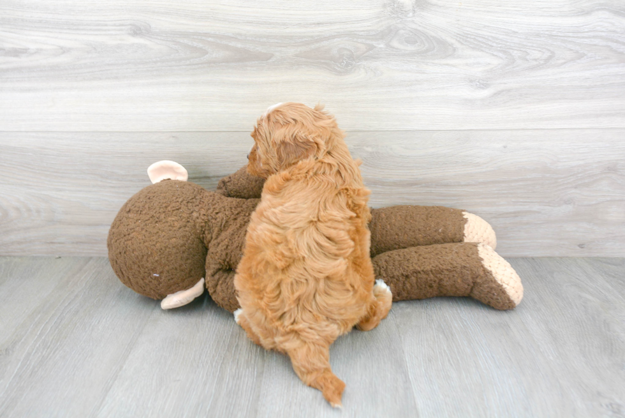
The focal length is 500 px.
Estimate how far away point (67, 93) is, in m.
0.61
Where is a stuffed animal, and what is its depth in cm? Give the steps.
Location: (215, 228)
Edges: (110, 231), (515, 272)
Size in pixels = √((515 - 110)² + (272 - 231)²) = 407 px
True size ≈ 46.7 cm
Depth = focal length × true size / size in pixels = 500 × 46.7 / 407 = 57.4 cm
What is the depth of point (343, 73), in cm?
59.8
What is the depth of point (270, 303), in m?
0.47
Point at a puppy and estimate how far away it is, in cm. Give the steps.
Location: (308, 246)
Edges: (300, 105), (331, 404)
Size in pixels = √((331 - 300)² + (404 - 105)²) = 301 px
True size ≈ 28.8 cm
Depth = focal length × true size / size in pixels = 500 × 28.8 / 301 = 47.8 cm
